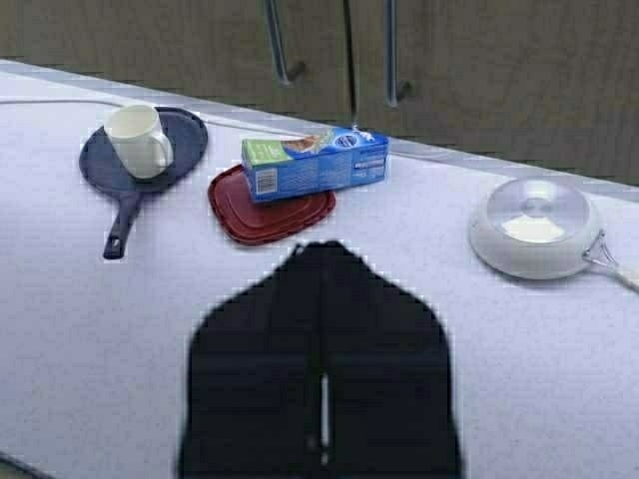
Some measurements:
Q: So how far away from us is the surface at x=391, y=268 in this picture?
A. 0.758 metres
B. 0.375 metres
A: A
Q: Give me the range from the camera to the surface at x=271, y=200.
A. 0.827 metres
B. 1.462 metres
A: A
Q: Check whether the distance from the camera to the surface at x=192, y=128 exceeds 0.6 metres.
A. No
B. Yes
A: B
